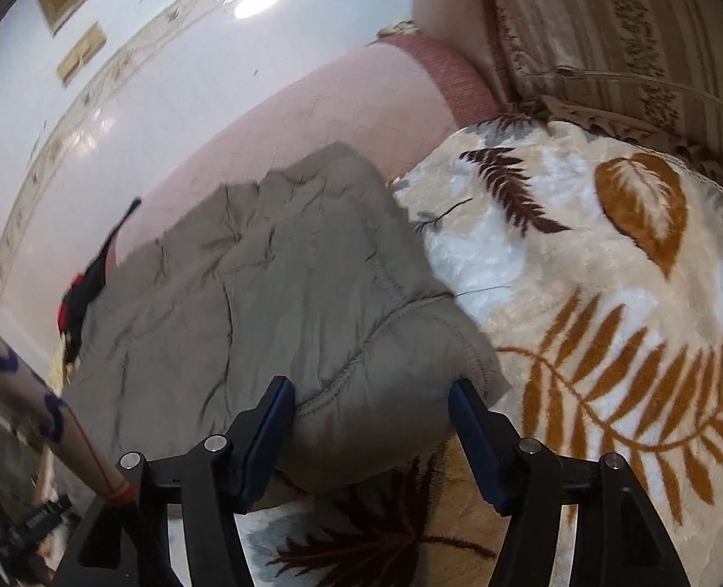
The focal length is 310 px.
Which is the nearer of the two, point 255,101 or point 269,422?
point 269,422

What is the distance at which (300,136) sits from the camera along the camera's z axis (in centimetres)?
40.0

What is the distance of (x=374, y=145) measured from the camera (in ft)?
1.34

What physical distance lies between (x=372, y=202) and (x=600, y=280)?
0.15 meters

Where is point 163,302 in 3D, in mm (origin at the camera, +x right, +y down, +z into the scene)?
(-160, 6, 213)

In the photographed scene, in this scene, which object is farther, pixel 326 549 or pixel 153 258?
pixel 153 258

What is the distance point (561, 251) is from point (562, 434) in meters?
0.12

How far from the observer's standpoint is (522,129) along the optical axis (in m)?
0.34

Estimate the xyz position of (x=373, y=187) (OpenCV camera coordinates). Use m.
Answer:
(0.007, -0.070, 0.197)

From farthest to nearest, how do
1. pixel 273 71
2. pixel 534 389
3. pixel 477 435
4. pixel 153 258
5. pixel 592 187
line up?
pixel 273 71 > pixel 153 258 > pixel 592 187 > pixel 534 389 > pixel 477 435

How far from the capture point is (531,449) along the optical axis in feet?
0.22

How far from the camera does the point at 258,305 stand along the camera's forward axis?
0.16 meters

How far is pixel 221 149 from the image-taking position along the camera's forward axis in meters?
0.43

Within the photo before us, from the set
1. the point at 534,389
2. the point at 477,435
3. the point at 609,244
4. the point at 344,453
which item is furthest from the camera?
the point at 609,244

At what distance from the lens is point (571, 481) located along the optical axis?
2.19 inches

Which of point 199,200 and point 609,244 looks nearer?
point 609,244

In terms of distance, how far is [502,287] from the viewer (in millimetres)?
190

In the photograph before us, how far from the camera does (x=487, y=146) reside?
34.0cm

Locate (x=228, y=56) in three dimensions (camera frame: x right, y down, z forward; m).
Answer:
(-0.306, -0.539, 0.503)

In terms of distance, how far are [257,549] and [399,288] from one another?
0.19m

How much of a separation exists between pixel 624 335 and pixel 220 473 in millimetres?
190

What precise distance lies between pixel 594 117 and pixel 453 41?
0.31m

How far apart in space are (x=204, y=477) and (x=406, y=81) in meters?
0.50
